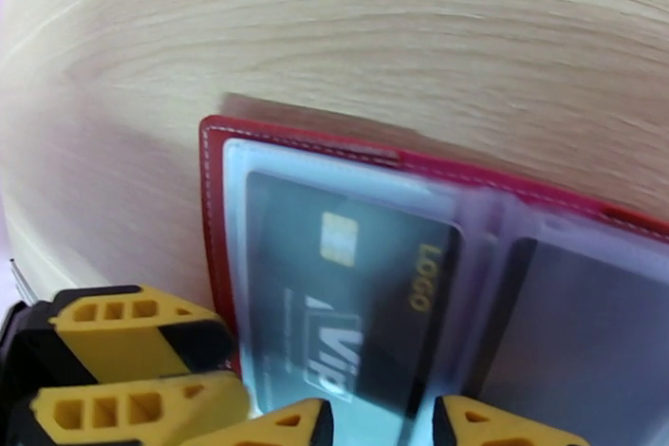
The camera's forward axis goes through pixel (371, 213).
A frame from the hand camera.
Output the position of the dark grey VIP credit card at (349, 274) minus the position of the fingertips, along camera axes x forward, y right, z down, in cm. 0.1, -0.9, -3.5
